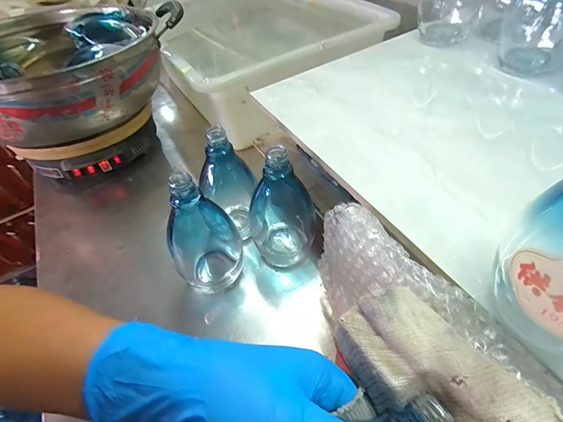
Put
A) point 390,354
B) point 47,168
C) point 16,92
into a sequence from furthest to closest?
point 47,168 > point 16,92 > point 390,354

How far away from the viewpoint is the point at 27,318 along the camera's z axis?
0.20 m

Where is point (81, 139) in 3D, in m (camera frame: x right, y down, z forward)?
(-0.289, -0.104, 0.463)

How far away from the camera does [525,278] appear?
155 millimetres

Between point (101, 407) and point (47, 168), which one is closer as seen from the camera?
point (101, 407)

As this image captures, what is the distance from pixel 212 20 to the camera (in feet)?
2.85

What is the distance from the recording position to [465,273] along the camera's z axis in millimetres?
216

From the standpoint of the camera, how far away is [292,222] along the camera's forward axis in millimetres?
418

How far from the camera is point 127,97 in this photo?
45.0cm

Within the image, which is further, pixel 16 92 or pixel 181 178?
pixel 16 92

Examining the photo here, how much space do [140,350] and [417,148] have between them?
10.80 inches

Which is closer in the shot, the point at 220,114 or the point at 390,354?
the point at 390,354

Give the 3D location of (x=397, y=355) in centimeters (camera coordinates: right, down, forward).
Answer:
(6.1, 7.6, 16.8)

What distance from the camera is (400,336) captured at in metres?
0.17

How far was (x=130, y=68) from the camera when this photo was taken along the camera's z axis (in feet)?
1.44

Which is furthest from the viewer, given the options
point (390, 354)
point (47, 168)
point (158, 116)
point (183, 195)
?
point (158, 116)

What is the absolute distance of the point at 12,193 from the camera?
3.289ft

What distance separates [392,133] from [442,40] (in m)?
0.25

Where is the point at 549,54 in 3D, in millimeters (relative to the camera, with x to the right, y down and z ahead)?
(311, -182, 371)

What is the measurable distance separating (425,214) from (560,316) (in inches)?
4.57

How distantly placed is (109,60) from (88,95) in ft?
0.17

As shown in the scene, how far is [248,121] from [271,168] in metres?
0.27

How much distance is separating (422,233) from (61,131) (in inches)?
18.20
